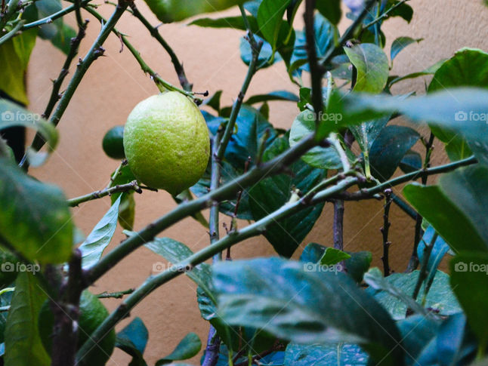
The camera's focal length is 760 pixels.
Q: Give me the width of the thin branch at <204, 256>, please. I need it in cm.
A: 0.7 cm wide.
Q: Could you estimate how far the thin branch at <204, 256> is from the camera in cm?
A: I'd say 44.5 cm.
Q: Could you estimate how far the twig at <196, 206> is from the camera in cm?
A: About 40.1 cm from the camera.
